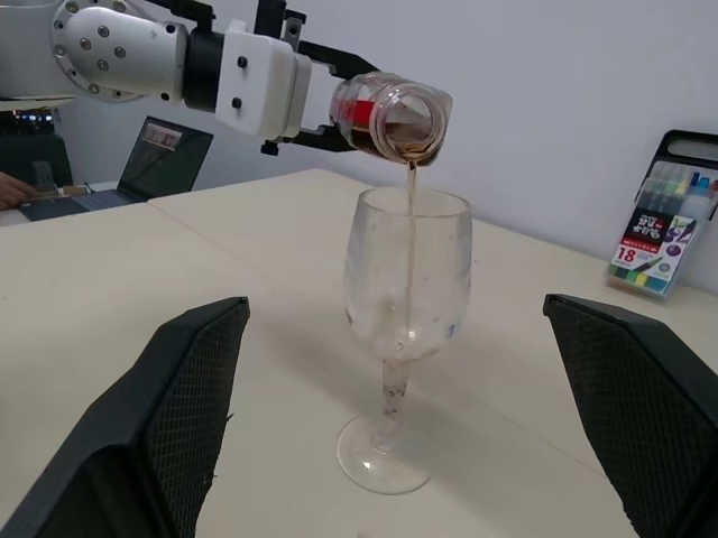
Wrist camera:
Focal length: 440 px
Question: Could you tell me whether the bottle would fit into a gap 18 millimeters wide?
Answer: No.

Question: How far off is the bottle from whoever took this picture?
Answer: 219 millimeters.

